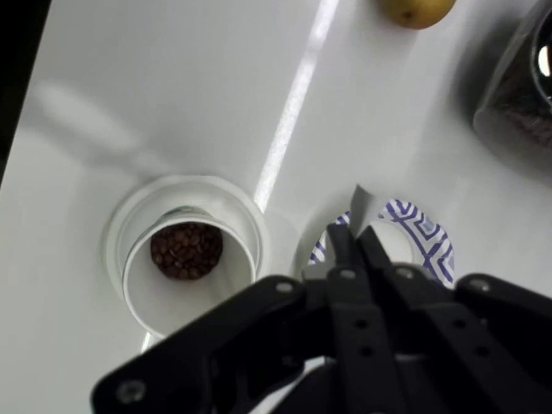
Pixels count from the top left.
Tell me how far into the scene the point at (479, 255) sits, measured from the camera. Roughly is fine. -> 500 mm
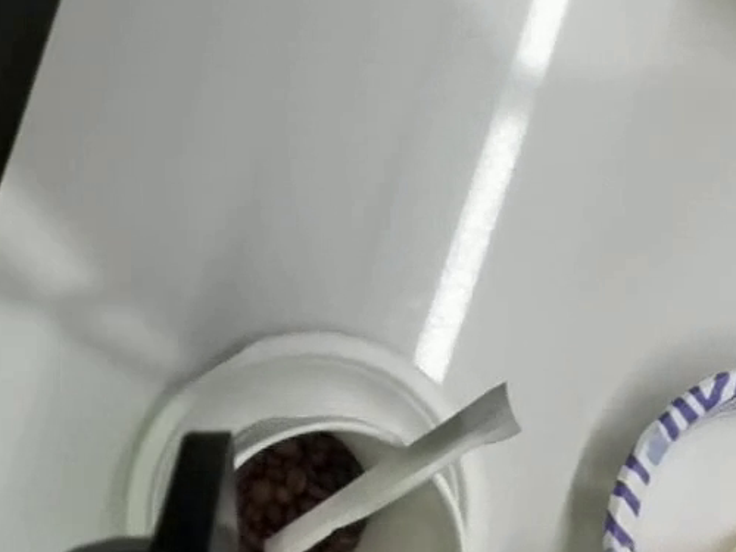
Tell me how far into the scene the point at (197, 192) sits, measured from the camera. Roughly is fine. -> 441 mm
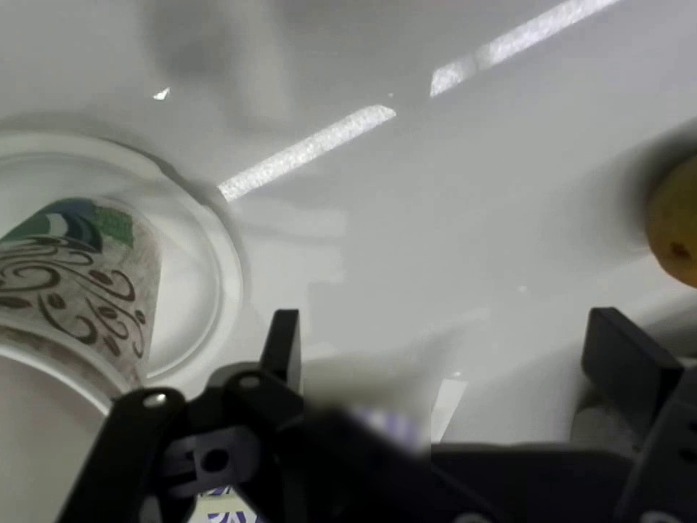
Tell me how far into the scene the point at (28, 252) sits, measured from the camera. Roughly is fine. -> 187 mm
